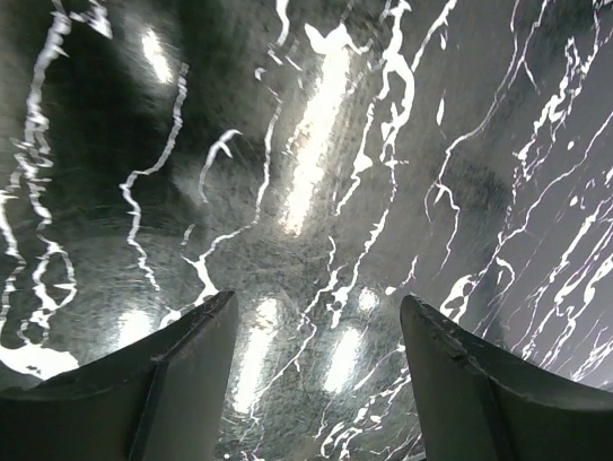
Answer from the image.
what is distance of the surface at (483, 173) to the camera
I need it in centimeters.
21.3 centimeters
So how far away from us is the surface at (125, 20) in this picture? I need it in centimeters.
11.8 centimeters
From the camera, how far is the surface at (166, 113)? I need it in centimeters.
13.4 centimeters
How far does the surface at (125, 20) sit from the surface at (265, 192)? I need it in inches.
2.8 inches
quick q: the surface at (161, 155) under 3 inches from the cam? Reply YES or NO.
NO
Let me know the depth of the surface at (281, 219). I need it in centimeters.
17.5 centimeters
